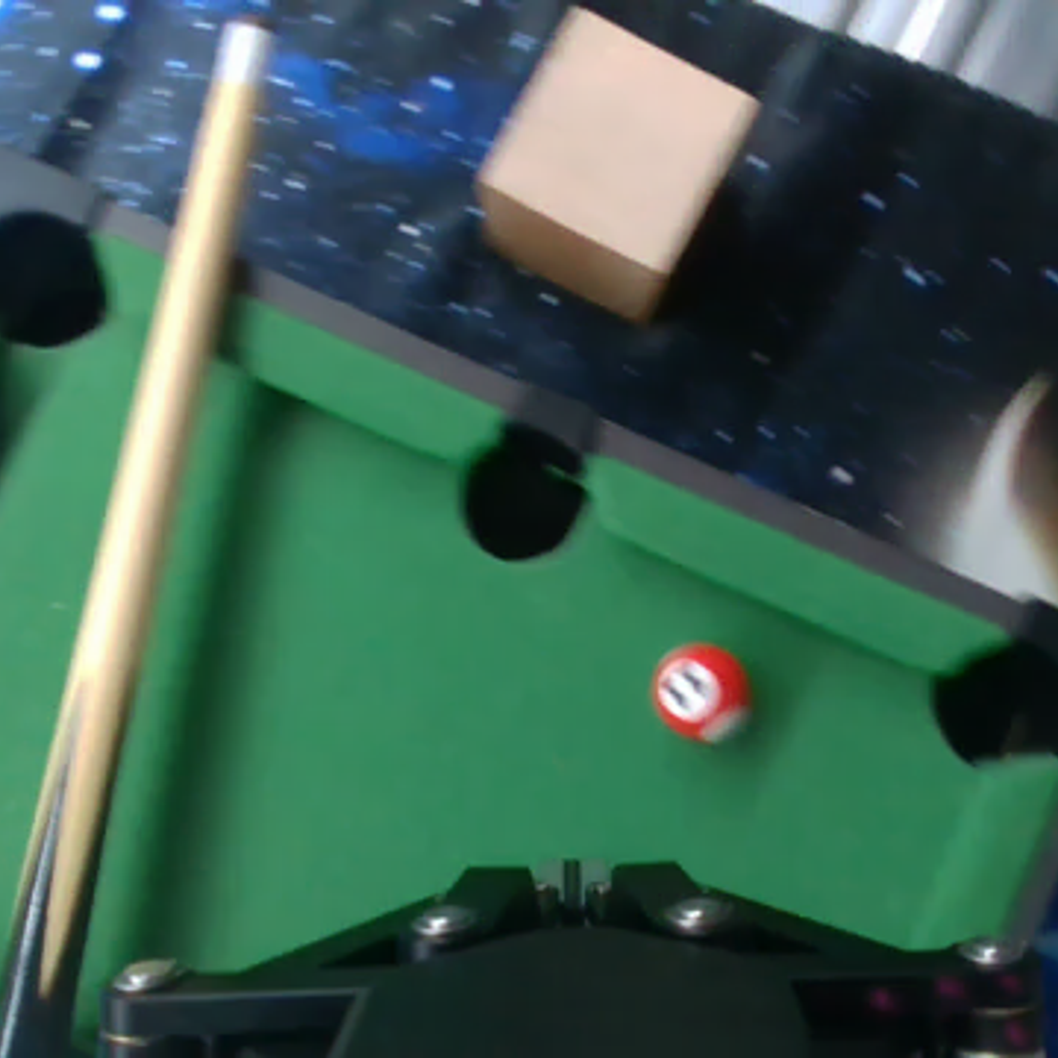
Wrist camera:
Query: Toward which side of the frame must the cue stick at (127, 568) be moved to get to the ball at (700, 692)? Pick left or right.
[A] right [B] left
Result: [A]
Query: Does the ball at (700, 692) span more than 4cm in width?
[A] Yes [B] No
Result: [B]
